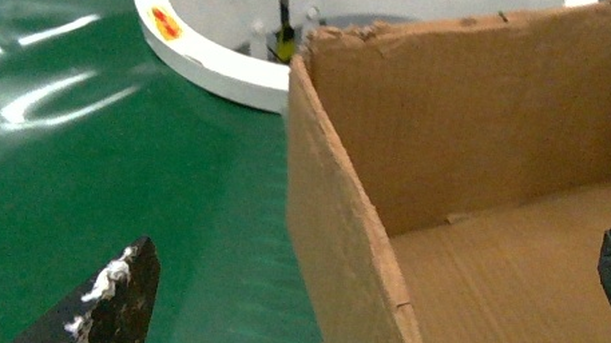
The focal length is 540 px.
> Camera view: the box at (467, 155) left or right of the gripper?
For the box at (467, 155), it's right.
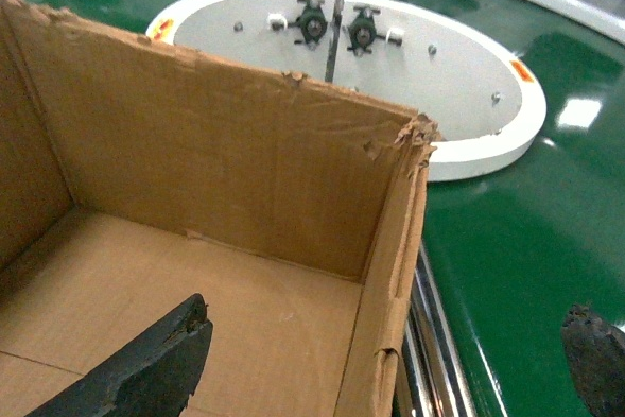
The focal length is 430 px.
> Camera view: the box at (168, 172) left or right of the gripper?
For the box at (168, 172), it's left.
